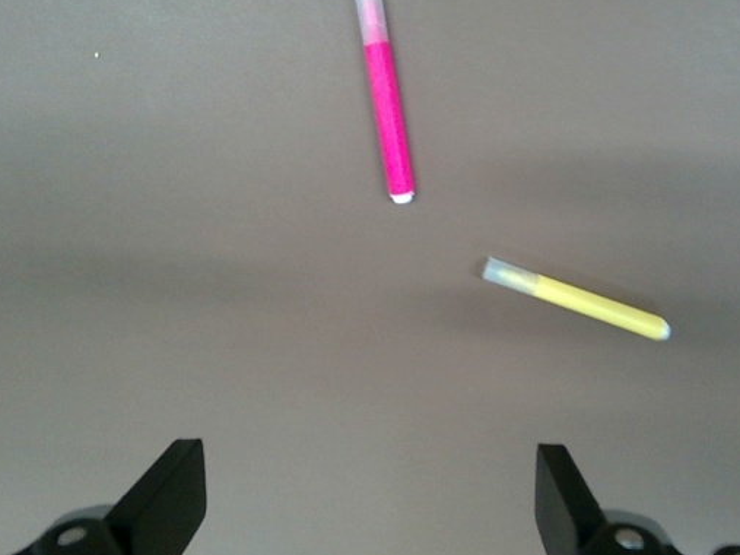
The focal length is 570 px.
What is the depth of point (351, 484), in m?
0.444
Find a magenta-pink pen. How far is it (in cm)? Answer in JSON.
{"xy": [378, 59], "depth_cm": 33.4}
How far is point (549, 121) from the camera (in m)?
0.352
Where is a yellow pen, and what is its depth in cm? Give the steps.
Location: (499, 272)
Edges: (484, 267), (670, 332)
Size in pixels = √((670 - 484)² + (332 - 267)²) = 197 px
Real size ≈ 13.6 cm
Distance from the camera = focal length · real size / size in pixels = 570 · 13.6 / 197 = 39.4 cm
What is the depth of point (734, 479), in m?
0.428
